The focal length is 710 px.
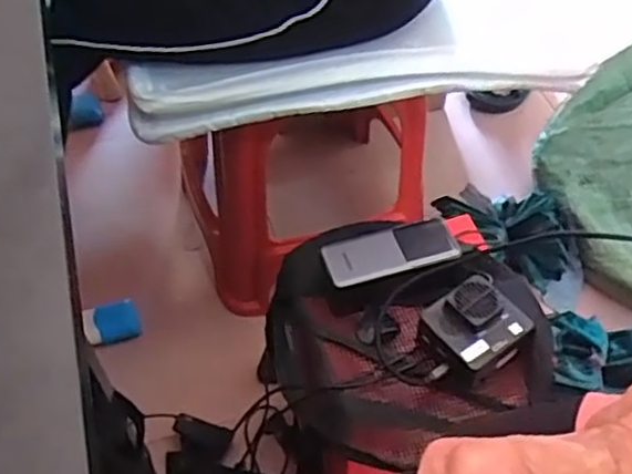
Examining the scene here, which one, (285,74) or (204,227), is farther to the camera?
(204,227)

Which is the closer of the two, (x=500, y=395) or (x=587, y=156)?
(x=500, y=395)

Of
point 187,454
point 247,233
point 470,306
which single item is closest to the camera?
point 470,306

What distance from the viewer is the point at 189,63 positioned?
733 mm

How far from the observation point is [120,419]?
759 millimetres

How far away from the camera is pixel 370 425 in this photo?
2.046ft

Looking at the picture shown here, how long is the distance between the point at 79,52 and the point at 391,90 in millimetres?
335

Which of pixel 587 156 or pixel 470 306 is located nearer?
pixel 470 306

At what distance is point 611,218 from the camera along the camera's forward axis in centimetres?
110.5

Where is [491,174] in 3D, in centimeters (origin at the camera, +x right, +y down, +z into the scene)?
(37.3, -13.3, 150.1)

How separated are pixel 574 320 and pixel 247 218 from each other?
490mm

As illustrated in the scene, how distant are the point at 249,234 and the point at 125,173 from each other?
0.468 m

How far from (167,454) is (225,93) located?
49.0 centimetres

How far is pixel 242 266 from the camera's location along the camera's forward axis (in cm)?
107.5

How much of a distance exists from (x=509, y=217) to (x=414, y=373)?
51.5 centimetres

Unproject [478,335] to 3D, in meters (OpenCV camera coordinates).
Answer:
(0.144, 0.086, 0.625)

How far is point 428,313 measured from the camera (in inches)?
25.36

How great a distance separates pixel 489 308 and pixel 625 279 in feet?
1.630

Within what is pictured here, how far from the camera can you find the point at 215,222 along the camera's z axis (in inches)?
41.23

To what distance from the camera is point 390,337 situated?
67.4cm

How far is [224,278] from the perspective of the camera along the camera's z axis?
1098 millimetres

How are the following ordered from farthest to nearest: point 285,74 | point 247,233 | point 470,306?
point 247,233, point 285,74, point 470,306

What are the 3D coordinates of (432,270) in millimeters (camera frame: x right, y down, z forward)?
(110, 32, 670)
